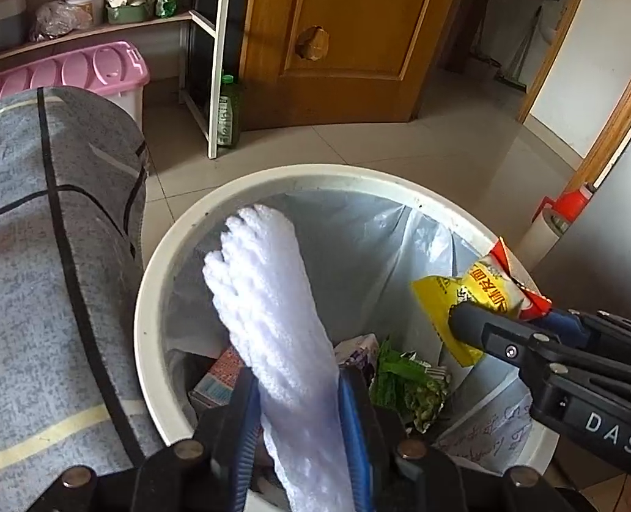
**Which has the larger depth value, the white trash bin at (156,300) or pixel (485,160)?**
pixel (485,160)

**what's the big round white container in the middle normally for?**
Holding trash

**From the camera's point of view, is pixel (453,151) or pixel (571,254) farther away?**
pixel (453,151)

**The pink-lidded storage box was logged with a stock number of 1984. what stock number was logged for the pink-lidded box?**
Its logged stock number is 1984.

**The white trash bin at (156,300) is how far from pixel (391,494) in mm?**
about 134 millimetres

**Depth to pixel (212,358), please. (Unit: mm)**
about 218 millimetres

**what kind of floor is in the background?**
Light, glossy tiles

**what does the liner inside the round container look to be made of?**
Thin grey plastic

